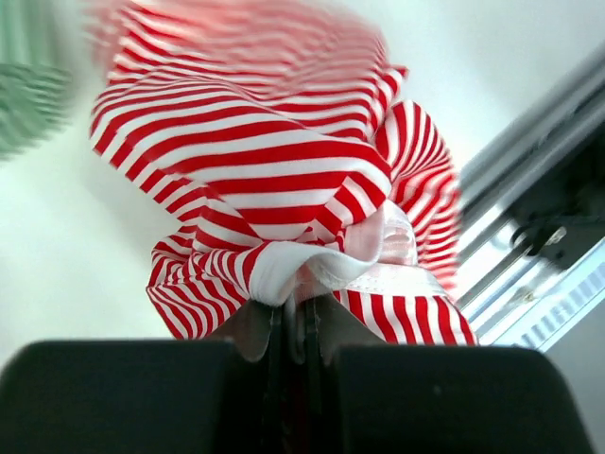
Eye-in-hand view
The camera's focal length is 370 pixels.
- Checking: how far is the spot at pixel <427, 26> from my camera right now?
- 26.9 centimetres
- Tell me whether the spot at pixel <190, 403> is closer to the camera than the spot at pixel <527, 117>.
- Yes
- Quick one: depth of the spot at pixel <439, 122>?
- 27.7 centimetres
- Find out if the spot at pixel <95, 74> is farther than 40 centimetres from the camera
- No
